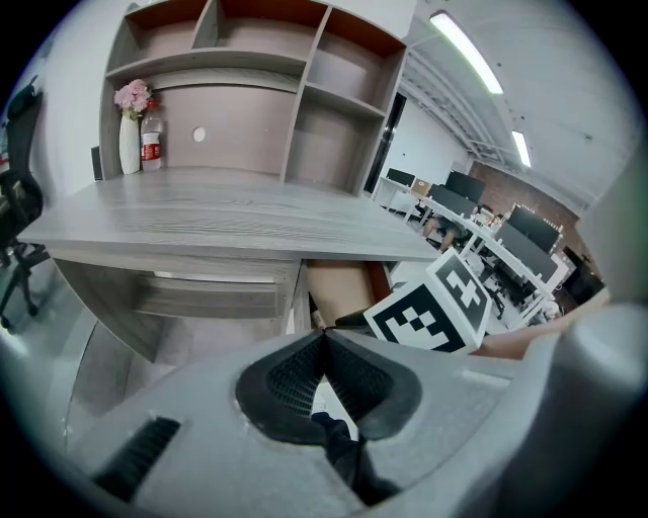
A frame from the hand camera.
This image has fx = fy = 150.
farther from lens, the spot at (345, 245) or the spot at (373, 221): the spot at (373, 221)
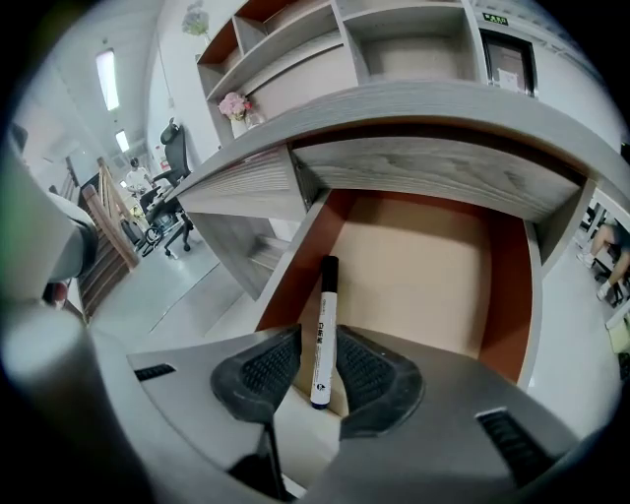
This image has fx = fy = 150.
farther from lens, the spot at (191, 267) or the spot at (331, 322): the spot at (191, 267)
